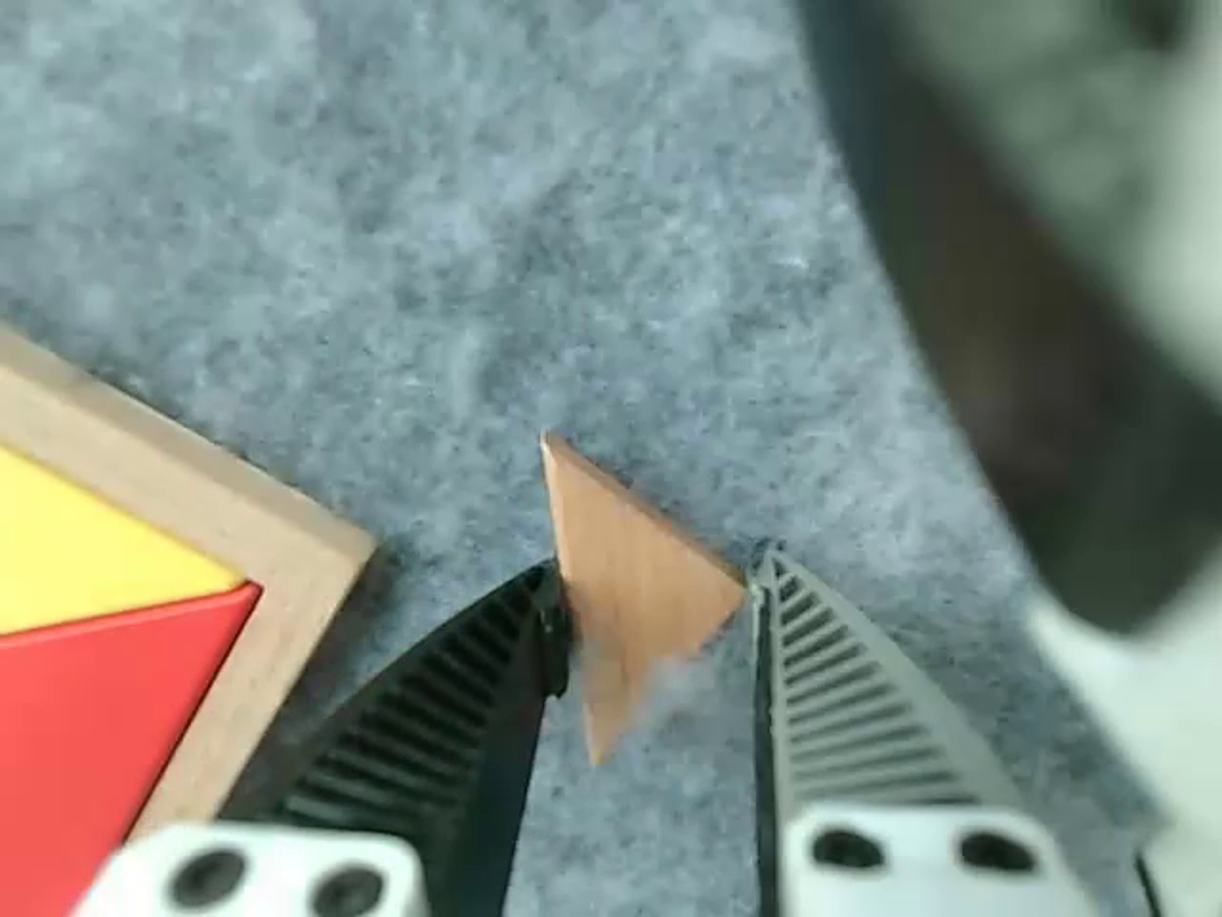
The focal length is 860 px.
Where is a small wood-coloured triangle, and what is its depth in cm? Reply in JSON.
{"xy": [632, 574], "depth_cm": 11.7}
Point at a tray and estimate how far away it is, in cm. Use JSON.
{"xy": [230, 501], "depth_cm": 11.2}
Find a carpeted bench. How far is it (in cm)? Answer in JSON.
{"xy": [476, 230], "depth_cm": 10.7}
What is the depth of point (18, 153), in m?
0.106
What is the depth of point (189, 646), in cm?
11.9
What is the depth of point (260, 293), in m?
0.110
